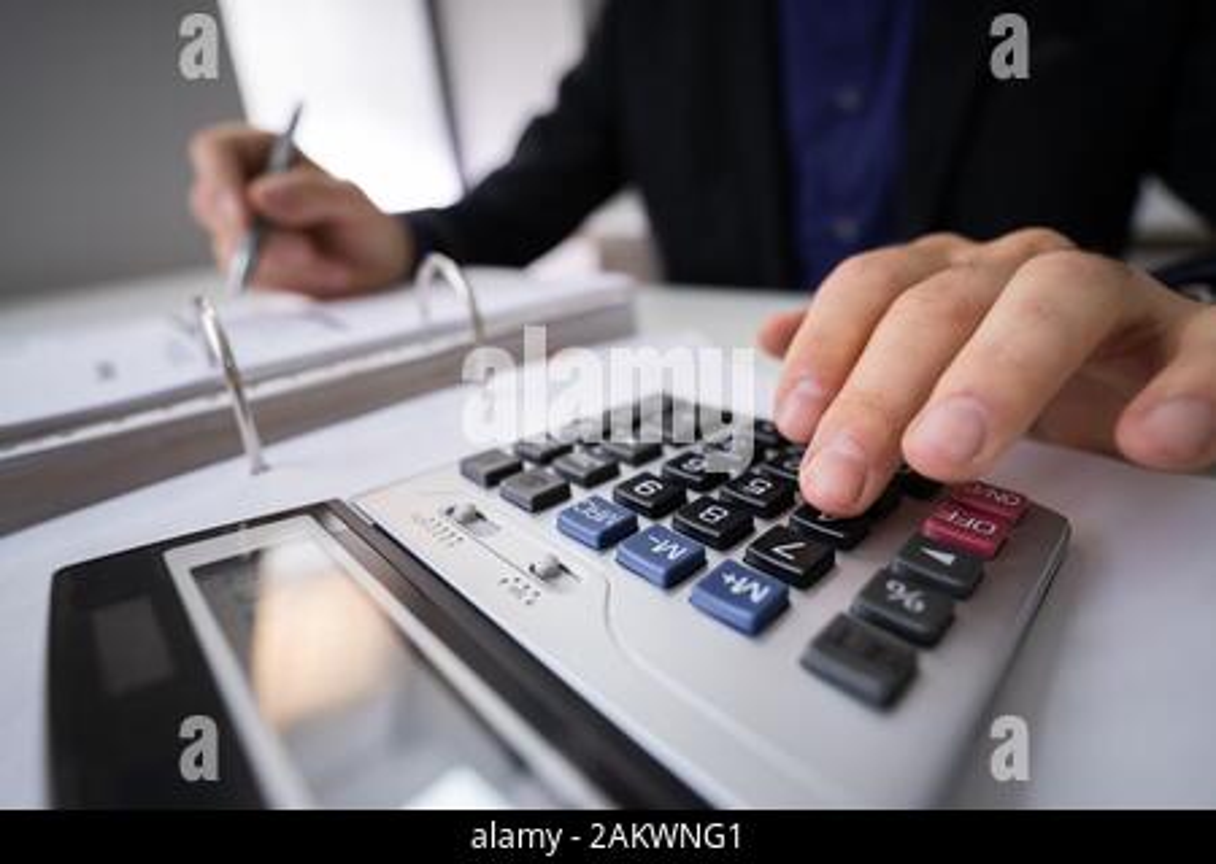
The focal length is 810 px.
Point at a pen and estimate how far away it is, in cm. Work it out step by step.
Pixel: (260, 225)
Edges: (233, 292), (298, 103)
Apparent size = √((298 - 233)² + (292 - 103)²) = 200 px
Physical size ≈ 12.0 cm
Depth = focal length · physical size / apparent size = 810 · 12.0 / 200 = 48.6 cm
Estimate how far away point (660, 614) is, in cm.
18.5
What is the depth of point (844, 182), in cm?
65.6
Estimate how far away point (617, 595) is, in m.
0.19
